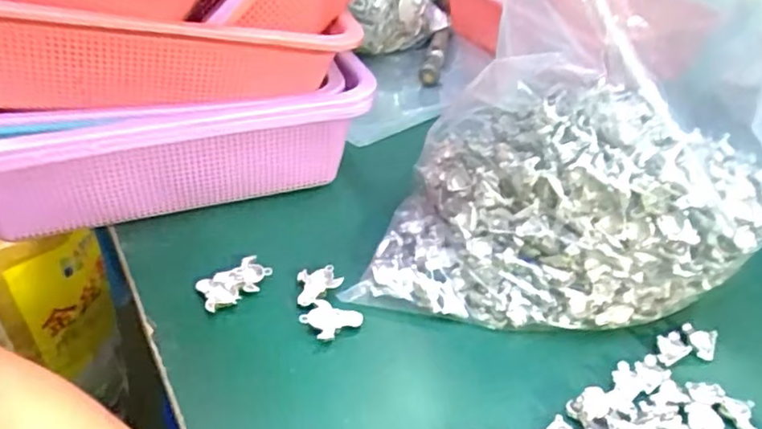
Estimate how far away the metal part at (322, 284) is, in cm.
40.9
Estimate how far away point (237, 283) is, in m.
0.40
